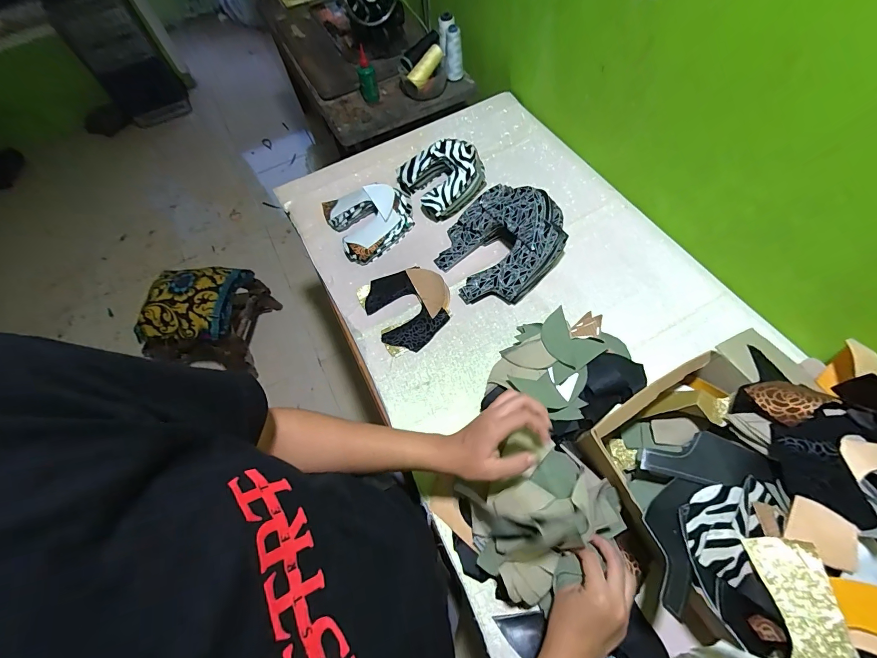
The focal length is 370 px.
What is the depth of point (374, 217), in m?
0.725
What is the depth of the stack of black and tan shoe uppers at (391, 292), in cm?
66.2
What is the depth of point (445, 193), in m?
0.738
